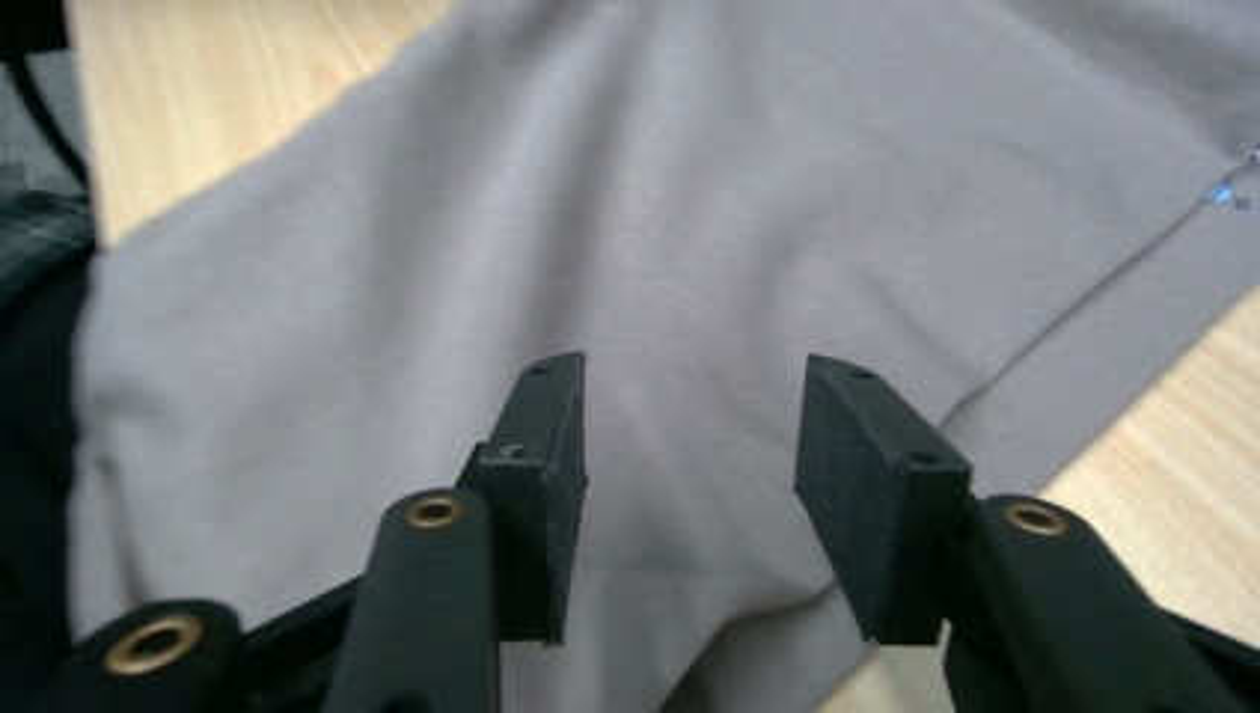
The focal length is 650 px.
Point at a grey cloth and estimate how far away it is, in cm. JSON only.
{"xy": [702, 188], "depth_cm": 17.6}
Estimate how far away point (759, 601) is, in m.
0.102
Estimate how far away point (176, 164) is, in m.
0.187
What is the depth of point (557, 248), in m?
0.166
